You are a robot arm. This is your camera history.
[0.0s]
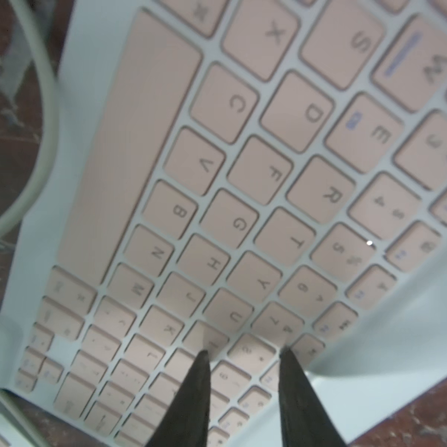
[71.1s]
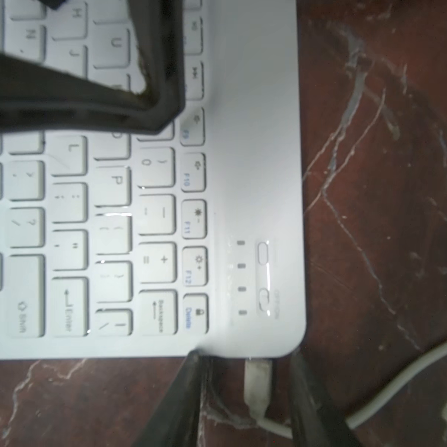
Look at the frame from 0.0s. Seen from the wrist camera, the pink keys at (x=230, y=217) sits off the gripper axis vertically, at 5 centimetres up.
